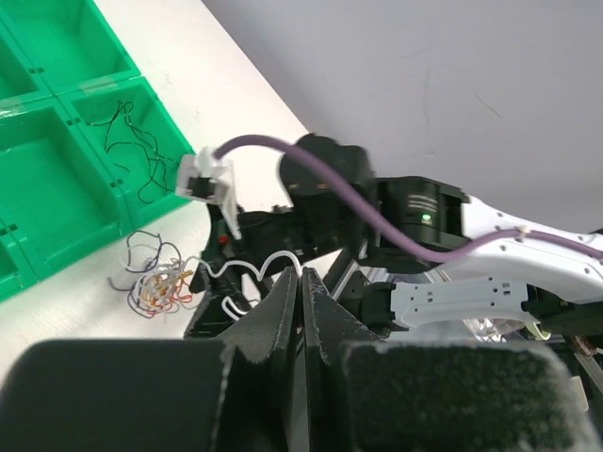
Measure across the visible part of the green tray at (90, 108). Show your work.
Actual size ~ 18.0 cm
Opposite edges: (104, 87), (174, 207)
Apparent size = sqrt((174 - 104)**2 + (207 - 87)**2) = 139 px
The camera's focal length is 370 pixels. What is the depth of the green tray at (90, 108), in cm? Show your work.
Depth = focal length * actual size / apparent size = 370 * 18.0 / 139 = 47.9 cm
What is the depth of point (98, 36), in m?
0.514
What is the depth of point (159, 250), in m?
0.540
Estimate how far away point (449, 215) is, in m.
0.320
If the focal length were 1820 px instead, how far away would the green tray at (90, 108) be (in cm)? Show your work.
Depth = focal length * actual size / apparent size = 1820 * 18.0 / 139 = 235.7 cm
